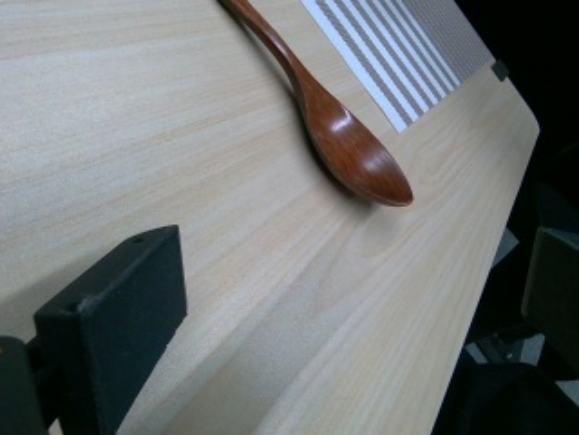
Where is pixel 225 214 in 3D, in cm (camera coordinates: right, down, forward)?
(-2.2, -0.1, 13.9)

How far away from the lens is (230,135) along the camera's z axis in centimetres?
15.6

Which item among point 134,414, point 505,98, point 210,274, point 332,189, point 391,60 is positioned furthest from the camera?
point 505,98

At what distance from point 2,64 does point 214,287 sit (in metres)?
0.089

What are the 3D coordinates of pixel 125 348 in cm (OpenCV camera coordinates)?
(-2.8, 2.2, 6.9)

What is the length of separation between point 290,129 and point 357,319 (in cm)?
8.8

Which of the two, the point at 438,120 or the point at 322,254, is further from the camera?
the point at 438,120

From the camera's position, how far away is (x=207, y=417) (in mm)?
109

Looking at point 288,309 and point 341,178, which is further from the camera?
point 341,178

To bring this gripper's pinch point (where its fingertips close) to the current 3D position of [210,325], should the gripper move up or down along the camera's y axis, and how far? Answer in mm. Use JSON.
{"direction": "down", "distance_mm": 26}

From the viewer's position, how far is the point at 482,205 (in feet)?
0.847

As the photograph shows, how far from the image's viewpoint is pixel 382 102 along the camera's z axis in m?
0.235

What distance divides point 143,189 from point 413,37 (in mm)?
272

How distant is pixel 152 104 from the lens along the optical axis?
141 millimetres

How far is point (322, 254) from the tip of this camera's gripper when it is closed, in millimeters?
48

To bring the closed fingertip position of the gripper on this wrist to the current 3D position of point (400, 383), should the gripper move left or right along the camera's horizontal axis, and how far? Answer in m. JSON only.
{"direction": "right", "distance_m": 0.025}

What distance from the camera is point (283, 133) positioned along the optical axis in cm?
17.4

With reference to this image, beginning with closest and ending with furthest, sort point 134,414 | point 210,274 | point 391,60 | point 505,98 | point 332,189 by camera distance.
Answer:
point 134,414 < point 210,274 < point 332,189 < point 391,60 < point 505,98

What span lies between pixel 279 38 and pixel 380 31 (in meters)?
0.129

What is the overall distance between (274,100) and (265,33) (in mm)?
31

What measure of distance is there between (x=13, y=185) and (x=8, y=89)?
0.030 meters

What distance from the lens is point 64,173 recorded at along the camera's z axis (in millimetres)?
115

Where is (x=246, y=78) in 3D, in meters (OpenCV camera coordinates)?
(-0.018, -0.061, 0.175)

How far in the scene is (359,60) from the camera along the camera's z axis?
0.239 metres

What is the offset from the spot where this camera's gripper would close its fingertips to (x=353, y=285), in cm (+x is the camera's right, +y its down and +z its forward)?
(0.8, 2.2, 4.9)

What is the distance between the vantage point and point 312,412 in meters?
0.127
